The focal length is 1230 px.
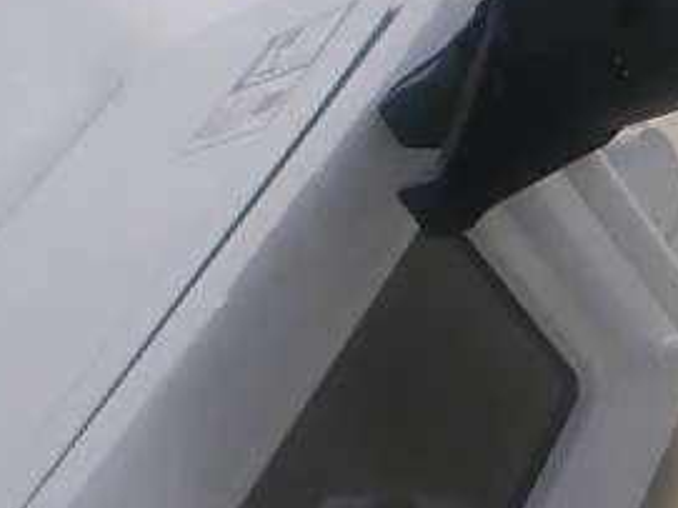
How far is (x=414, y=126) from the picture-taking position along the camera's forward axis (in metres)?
0.49

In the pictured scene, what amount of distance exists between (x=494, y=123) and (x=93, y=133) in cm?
38.1

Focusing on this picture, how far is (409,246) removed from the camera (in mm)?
514

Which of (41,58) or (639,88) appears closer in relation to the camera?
(639,88)

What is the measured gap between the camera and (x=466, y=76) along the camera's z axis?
45.2 cm

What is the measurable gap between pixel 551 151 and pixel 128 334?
0.17 metres

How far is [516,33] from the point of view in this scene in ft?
1.43

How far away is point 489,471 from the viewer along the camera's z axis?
1.738 ft

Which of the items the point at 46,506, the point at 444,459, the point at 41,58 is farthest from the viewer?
the point at 41,58

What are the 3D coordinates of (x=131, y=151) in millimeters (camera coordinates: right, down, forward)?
(-112, -55, 680)

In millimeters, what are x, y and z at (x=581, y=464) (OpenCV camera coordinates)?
(112, 97, 560)

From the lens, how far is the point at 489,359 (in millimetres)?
539

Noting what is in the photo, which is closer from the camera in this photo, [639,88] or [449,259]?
[639,88]

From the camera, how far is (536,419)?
556 millimetres

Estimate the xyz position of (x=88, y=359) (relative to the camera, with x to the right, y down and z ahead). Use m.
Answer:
(-0.097, 0.041, 0.483)

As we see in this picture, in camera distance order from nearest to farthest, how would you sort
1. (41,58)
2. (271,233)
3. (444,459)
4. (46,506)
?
(46,506) → (271,233) → (444,459) → (41,58)

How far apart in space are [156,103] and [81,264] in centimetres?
16.6

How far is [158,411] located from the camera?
419mm

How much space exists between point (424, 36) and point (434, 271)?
0.337 feet

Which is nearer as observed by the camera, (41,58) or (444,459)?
(444,459)

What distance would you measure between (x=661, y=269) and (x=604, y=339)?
0.143 feet

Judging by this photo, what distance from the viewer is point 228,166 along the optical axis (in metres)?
0.55

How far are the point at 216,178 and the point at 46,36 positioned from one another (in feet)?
0.95
